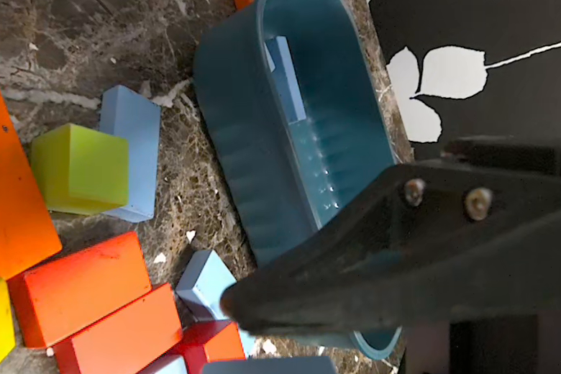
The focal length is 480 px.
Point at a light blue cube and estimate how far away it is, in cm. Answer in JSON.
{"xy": [131, 118], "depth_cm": 24.6}
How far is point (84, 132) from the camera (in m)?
0.20
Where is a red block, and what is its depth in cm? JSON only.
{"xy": [70, 291], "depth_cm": 20.2}
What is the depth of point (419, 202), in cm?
11.0
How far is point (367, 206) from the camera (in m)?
0.12
